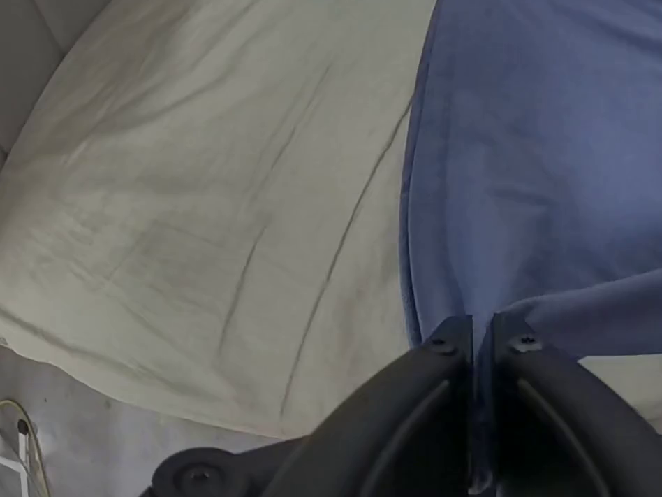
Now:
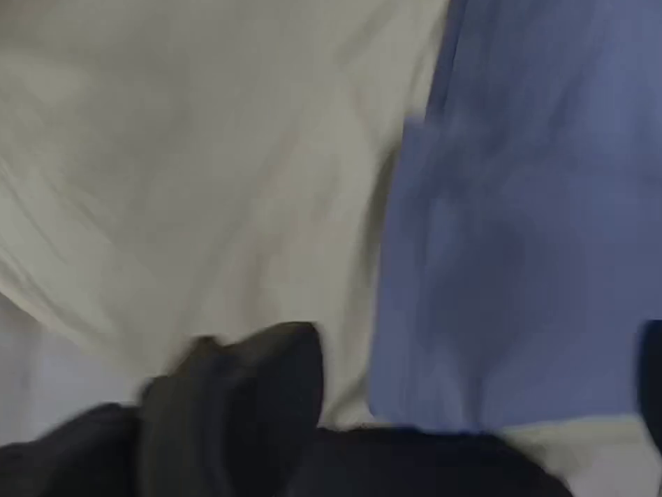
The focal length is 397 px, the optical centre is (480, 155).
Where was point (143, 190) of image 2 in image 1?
[242, 277]
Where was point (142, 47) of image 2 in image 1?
[215, 171]
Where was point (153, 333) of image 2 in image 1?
[268, 385]
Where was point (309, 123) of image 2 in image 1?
[364, 203]
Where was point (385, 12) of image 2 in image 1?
[401, 109]
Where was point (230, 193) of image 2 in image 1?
[314, 266]
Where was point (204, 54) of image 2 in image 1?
[268, 167]
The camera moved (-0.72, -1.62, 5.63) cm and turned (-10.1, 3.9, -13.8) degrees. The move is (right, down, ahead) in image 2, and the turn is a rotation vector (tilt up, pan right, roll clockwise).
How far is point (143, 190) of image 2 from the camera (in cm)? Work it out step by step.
In image 1: (242, 277)
Lens distortion: too large to triangulate
Depth by eye: about 13.8 cm
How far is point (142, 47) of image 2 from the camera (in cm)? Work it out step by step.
In image 1: (215, 171)
Lens distortion: too large to triangulate
Depth by eye: about 15.7 cm
